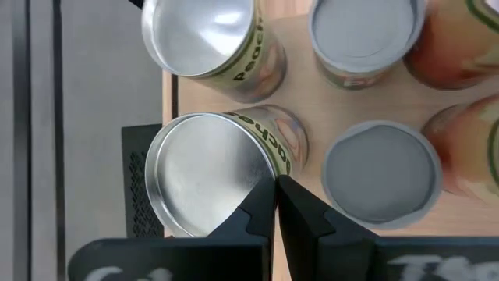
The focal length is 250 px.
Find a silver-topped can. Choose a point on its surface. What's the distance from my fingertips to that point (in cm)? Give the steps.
Where the fingertips would meet: at (275, 187), depth ~ 11.0 cm
Silver-topped can: at (364, 31), depth ~ 15.4 cm
Ahead = object depth - fingertip depth = 15.4 - 11.0 = 4.4 cm
Right of the fingertips ~ 5.9 cm
Down from the fingertips ~ -8.8 cm
Total distance = sqrt(ahead**2 + right**2 + down**2) = sqrt(4.4**2 + 5.9**2 + (-8.8)**2) = 11.5 cm
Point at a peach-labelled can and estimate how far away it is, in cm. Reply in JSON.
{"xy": [461, 133], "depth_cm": 13.3}
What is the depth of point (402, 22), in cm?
14.9
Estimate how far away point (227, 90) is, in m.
0.17
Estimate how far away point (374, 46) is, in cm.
15.0
